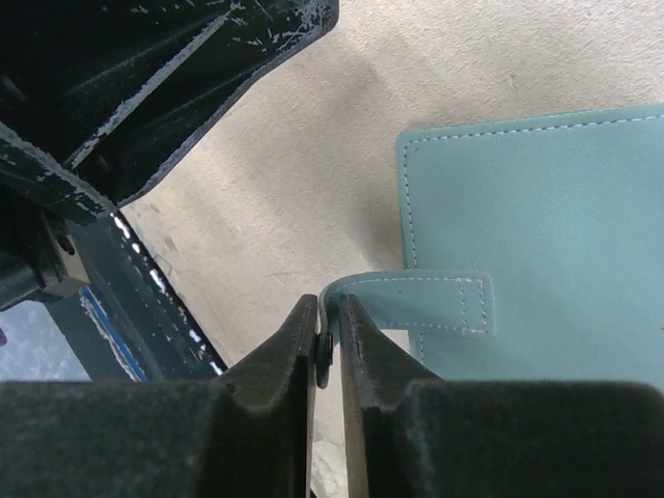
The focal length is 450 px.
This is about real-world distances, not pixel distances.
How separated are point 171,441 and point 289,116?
15.8 cm

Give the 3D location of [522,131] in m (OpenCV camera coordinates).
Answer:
(0.051, -0.031, 0.120)

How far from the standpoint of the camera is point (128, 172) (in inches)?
4.40

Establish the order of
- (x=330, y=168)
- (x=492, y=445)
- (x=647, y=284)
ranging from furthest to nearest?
1. (x=330, y=168)
2. (x=647, y=284)
3. (x=492, y=445)

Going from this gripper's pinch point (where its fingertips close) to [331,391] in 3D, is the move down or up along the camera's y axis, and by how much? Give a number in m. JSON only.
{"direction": "down", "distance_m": 0.046}

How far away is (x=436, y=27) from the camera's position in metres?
0.141

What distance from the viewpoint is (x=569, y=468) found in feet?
0.099

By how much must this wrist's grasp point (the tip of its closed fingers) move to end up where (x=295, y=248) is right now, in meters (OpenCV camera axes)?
(-0.014, -0.018, 0.042)

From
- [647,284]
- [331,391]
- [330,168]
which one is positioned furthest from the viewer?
[331,391]

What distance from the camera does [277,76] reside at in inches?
6.86

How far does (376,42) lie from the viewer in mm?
151

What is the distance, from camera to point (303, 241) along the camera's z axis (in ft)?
0.618

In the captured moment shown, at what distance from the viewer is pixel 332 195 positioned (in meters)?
0.176

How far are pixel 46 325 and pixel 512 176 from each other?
31.5 cm

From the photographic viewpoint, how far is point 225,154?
7.77 inches

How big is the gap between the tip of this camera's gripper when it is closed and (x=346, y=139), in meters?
0.061

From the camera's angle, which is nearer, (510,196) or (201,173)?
(510,196)

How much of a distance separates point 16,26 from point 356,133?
107mm

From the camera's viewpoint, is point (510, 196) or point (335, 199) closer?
point (510, 196)

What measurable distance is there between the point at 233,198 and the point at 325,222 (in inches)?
1.89

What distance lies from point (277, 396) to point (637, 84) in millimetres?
122

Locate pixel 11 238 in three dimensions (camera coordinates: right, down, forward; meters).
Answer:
(-0.064, -0.002, 0.090)

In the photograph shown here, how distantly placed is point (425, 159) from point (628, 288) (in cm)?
6.6

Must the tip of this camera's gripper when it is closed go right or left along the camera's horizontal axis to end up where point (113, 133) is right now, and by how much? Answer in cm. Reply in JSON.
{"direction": "left", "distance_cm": 5.1}

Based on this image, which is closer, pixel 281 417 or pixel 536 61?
pixel 281 417

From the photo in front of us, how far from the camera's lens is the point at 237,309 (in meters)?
0.219

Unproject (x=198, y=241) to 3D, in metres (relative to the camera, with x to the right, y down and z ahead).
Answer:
(-0.065, -0.004, 0.221)
